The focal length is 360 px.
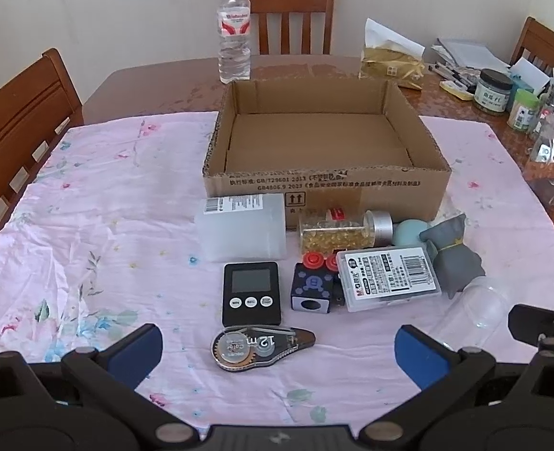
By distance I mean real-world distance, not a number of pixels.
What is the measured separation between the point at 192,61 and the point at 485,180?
66.9 cm

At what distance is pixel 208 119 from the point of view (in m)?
0.548

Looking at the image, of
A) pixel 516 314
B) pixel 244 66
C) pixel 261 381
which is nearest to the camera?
pixel 516 314

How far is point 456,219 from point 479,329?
0.108 m

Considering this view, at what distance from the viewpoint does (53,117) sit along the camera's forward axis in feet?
1.978

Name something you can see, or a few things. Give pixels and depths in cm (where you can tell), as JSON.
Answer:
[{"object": "grey toy", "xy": [456, 257], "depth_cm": 30.7}, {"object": "labelled clear case", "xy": [389, 278]}, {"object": "empty cardboard box", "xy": [326, 178], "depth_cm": 33.4}, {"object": "white plastic box", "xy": [240, 228], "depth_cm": 31.8}, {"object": "water bottle", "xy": [233, 31]}, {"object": "black timer", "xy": [251, 293], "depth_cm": 32.0}]

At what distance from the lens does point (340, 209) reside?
13.58 inches

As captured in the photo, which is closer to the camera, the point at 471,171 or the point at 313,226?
the point at 313,226

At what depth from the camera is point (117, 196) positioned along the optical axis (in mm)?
422

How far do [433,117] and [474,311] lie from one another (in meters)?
0.385

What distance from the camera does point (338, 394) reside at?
0.259 metres

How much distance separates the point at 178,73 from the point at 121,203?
1.415ft

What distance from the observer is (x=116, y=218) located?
393 mm

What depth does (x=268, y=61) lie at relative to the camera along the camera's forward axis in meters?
0.740

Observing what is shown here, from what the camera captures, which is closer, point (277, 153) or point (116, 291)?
point (116, 291)

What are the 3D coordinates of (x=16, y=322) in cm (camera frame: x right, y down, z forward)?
(-27.8, 9.9, 29.4)

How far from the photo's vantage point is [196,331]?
300 mm

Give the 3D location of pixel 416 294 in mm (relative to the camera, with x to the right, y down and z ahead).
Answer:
(119, 57, 284)
